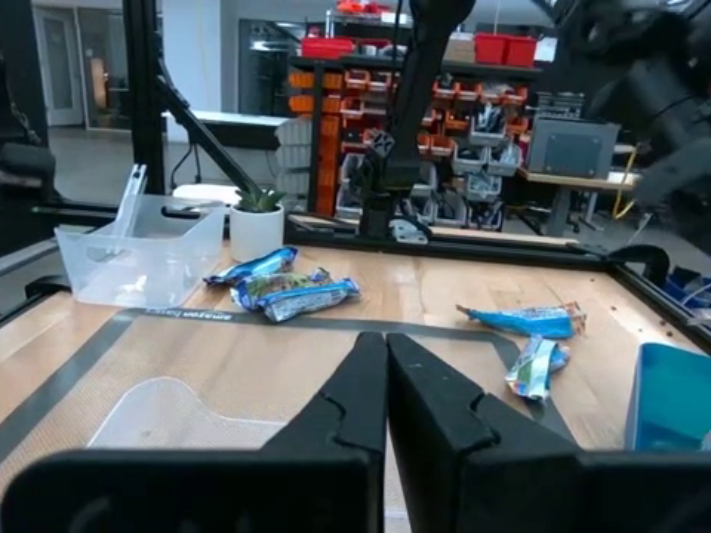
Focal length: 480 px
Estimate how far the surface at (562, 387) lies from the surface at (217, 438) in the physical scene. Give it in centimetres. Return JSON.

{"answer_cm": 31.9}

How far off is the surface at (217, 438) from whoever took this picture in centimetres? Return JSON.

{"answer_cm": 35.0}

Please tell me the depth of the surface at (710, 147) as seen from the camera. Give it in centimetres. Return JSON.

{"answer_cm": 31.0}

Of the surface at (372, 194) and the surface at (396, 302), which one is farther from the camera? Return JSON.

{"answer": "surface at (372, 194)"}

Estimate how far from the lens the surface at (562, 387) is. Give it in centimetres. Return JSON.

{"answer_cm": 46.0}

